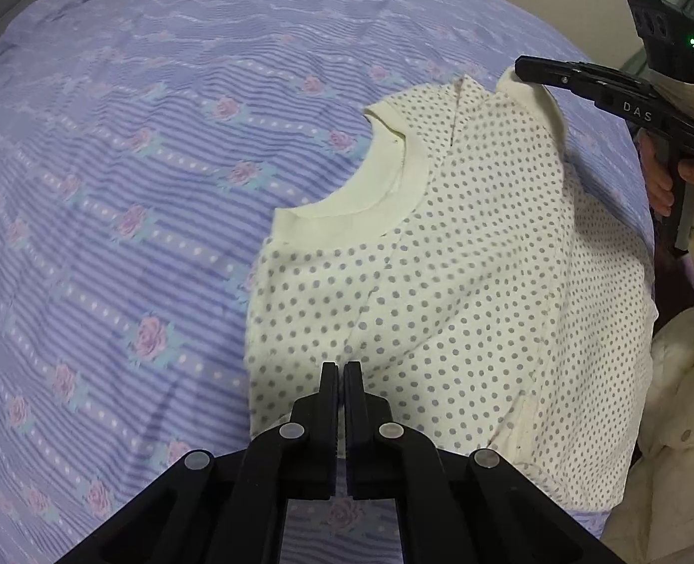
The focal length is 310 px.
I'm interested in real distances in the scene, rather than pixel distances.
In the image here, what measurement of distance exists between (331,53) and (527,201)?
0.206 m

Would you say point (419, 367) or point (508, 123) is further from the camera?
point (508, 123)

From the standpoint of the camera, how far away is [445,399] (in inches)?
5.34

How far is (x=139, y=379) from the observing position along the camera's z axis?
12.2 cm

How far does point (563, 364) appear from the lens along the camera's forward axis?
16.2 centimetres

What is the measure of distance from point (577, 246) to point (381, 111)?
0.189 meters

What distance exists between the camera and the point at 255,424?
12.6cm

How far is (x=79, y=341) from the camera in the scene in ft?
0.394

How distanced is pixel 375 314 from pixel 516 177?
146 millimetres

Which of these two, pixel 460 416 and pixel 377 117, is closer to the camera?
pixel 460 416

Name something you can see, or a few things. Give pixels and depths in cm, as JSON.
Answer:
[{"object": "dotted cream shirt", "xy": [443, 279], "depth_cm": 15.4}, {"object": "purple striped bedspread", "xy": [119, 179], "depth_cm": 15.1}]

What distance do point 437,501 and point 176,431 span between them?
0.412ft

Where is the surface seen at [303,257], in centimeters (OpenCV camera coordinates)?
(-2.1, -1.2, 14.8)

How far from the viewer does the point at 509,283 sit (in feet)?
0.535

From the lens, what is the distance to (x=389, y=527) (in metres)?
0.124

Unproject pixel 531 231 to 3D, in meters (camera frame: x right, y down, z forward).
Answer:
(0.123, -0.035, 0.177)

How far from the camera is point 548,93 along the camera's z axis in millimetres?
169

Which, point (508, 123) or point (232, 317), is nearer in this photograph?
point (232, 317)
